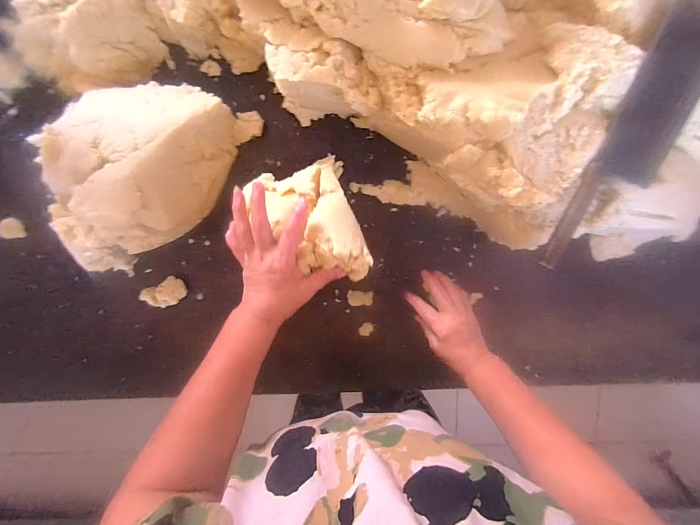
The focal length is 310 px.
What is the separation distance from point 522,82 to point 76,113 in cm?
55.4

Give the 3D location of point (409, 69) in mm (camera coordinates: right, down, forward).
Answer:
(67, -220, 347)

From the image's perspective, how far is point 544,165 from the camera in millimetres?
358

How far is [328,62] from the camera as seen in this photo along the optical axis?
1.185ft

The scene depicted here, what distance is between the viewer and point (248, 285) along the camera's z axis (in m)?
0.384

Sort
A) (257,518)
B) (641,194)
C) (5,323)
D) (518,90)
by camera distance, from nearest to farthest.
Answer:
(257,518), (518,90), (641,194), (5,323)

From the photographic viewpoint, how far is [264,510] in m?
0.238

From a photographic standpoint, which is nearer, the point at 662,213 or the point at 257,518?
the point at 257,518

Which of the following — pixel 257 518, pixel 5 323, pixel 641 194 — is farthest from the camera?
pixel 5 323

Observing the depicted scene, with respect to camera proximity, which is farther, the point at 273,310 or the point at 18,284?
the point at 18,284

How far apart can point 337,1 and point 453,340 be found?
442 millimetres

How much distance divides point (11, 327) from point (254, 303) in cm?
41.6

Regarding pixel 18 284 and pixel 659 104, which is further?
pixel 18 284

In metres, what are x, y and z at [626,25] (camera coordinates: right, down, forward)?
(0.302, -0.260, 0.333)

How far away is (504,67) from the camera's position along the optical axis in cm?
34.2

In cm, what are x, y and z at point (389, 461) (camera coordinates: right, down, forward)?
(3.6, 18.0, 27.7)

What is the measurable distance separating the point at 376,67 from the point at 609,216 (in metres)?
0.346

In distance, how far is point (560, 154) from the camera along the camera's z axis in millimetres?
360

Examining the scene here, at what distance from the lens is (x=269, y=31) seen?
14.69 inches

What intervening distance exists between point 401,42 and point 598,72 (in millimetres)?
217

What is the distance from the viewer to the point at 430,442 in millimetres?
293

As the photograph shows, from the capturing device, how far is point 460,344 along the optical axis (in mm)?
444

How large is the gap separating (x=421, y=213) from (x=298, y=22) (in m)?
0.303
